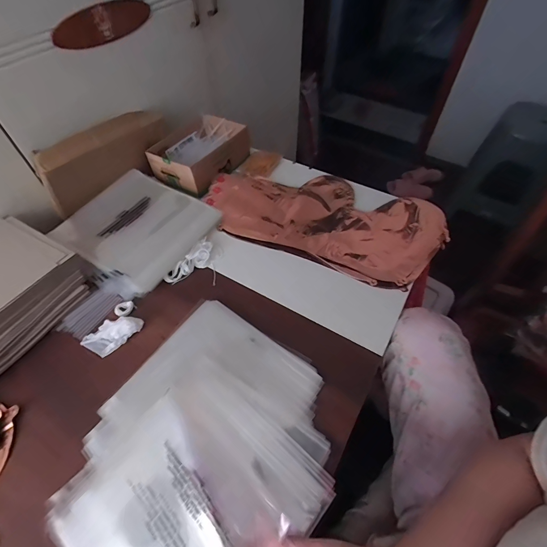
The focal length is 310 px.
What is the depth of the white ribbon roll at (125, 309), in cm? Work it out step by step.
Endpoints: (114, 308), (134, 308)
True size ≈ 3.2 cm
Size in pixels = 134 - 114 = 20 px
Distance = focal length · true size / size in pixels = 310 · 3.2 / 20 = 49.6 cm
